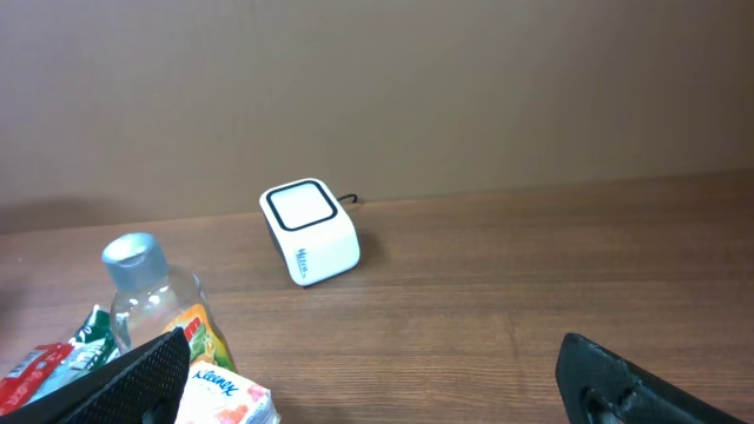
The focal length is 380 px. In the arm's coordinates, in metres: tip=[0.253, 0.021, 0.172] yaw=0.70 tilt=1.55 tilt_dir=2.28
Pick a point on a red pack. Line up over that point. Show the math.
Red pack: at (19, 384)
Where the gripper would land: below the image
Offset right in the image ≈ -0.298 m
Offset up in the image ≈ 0.136 m
Image right, in the arm's axes = (cos(yaw), sin(yaw)) = (cos(0.70), sin(0.70)) = (0.765, 0.644)
Image up, in the arm's axes = (-sin(yaw), cos(yaw)) = (-0.644, 0.765)
Move = offset right * image right + offset up * image up = -0.298 * (0.765, 0.644) + 0.136 * (-0.644, 0.765) = (-0.316, -0.088) m
Target = tip + move = (0.253, 0.021) + (-0.316, -0.088) = (-0.063, -0.067) m
Length of the move = sqrt((-0.316)^2 + (-0.088)^2) = 0.328 m
Lined up before moving (within 0.02 m)? 0.328 >= 0.02, so no
